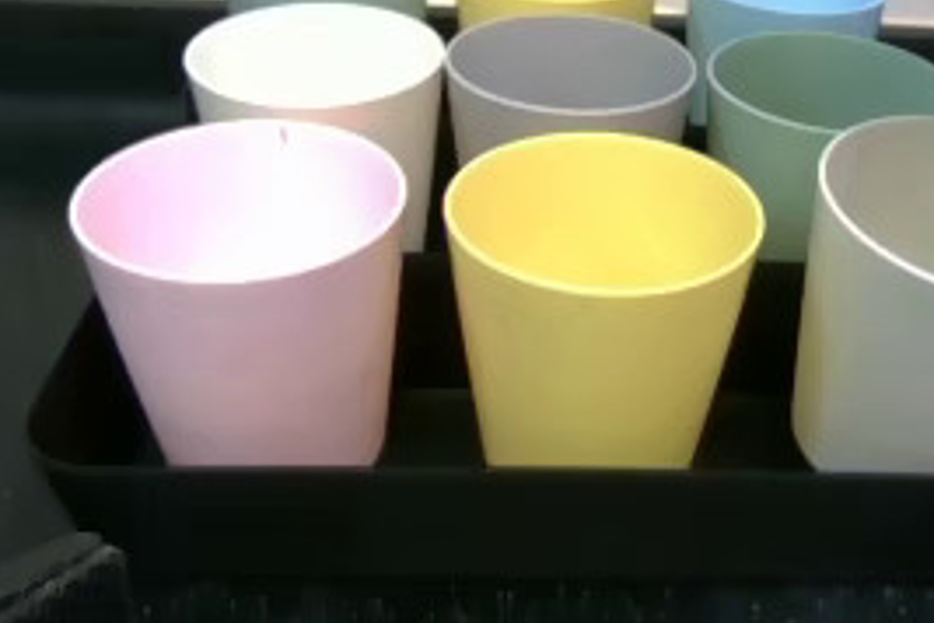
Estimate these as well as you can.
For the pink cup seen at x=236, y=218, is its width over 5 cm? Answer yes or no.
yes
What gripper opening do I need for the yellow cup seen at x=603, y=218?
about 6.4 cm
How far back from the lens is the black tray?
about 27.2 cm
Taking depth into account, what's the distance between the black tray seen at x=732, y=519 and the yellow cup seen at x=603, y=218?
about 8.4 cm
